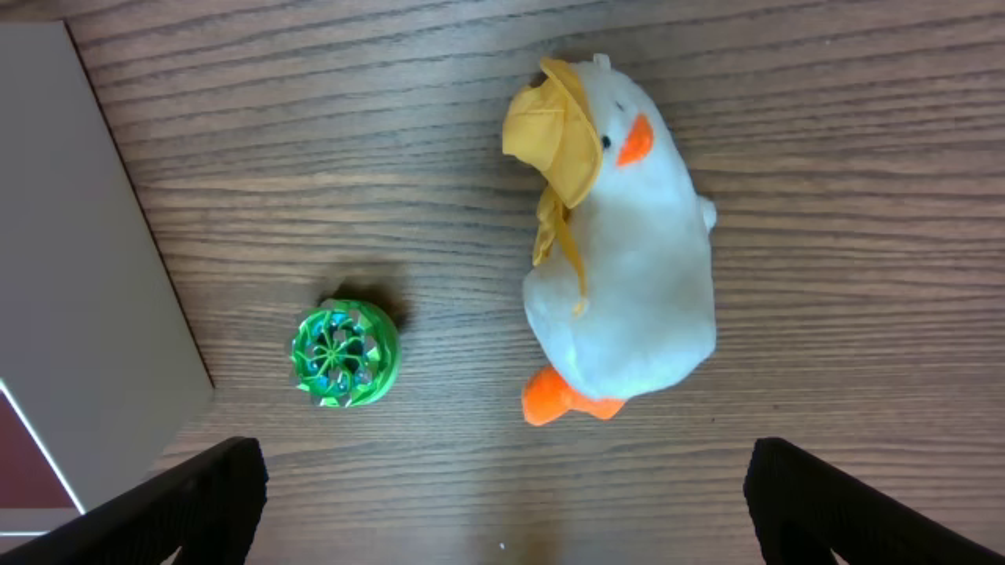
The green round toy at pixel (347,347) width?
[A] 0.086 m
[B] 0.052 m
B
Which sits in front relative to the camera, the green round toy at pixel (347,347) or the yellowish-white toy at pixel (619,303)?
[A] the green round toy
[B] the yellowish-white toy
B
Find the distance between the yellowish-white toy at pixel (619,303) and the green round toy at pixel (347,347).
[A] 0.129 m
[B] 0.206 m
A
